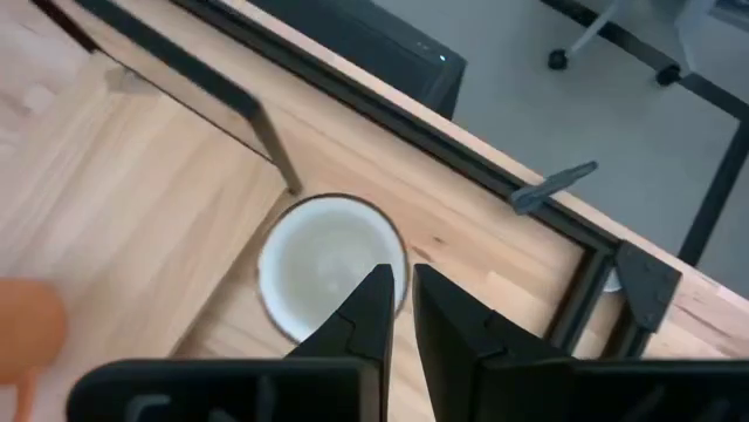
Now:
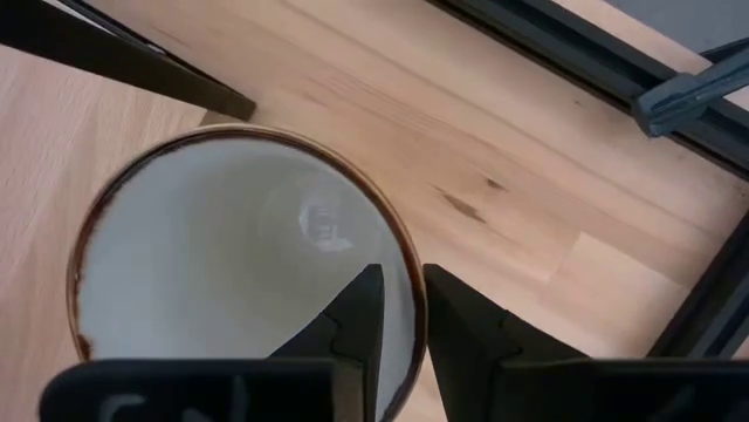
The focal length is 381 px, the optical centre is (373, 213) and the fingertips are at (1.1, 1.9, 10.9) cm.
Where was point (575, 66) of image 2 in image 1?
[477, 176]
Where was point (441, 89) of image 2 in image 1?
[408, 185]
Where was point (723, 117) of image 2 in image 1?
[552, 207]
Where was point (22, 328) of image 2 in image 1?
[146, 314]
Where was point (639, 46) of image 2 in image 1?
[508, 169]
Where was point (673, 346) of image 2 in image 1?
[548, 339]
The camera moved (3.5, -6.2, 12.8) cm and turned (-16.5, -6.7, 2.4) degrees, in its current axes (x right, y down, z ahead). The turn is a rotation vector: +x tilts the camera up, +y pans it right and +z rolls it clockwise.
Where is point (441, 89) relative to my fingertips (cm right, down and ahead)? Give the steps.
In image 1: (408, 185)
Lens distortion: small
Corrected for the turn = (408, 185) rotated by (16.5, 6.7, -2.4) degrees = (454, 65)
Shift in y = 65 - 89 = -24 px
Pixels from centre = 65 - 213 = -148 px
Depth = (focal length * move down - pixels from centre * move ahead) / shift = (381 * (-6.2) - (-148) * 12.8) / (-24) = (-2362.2 - (-1894.4)) / (-24) = -467.8 / (-24) = 19.5 cm
Right of the camera = (x - centre x) * depth / focal length = (441 - 373) * 19.5 / 381 = 3.5 cm
Down from the camera = (y - centre y) * depth / focal length = (89 - 213) * 19.5 / 381 = -6.3 cm
Offset = (right, down, depth) - fingertips = (3.5, -6.3, 19.5) - (1.1, 1.9, 10.9) = (2.4, -8.2, 8.6) cm
Is that point where the fingertips would close? no
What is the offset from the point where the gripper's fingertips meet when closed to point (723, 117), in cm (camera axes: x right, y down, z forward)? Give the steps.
In image 1: (552, 207)
Lens distortion: small
Corrected for the turn = (552, 207) rotated by (16.5, 6.7, -2.4) degrees = (619, 79)
Shift in x = 619 - 723 = -104 px
Pixels from centre = 619 - 373 = 246 px
Depth = (focal length * move right - pixels from centre * move ahead) / shift = (381 * 3.5 - 246 * 12.8) / (-104) = (1333.5 - 3148.8) / (-104) = -1815.3 / (-104) = 17.5 cm
Right of the camera ~ 16.3 cm
Down from the camera ~ -4.4 cm
Offset = (right, down, depth) - fingertips = (16.3, -4.4, 17.5) - (1.1, 1.9, 10.9) = (15.2, -6.3, 6.6) cm
Is that point where the fingertips would close? no
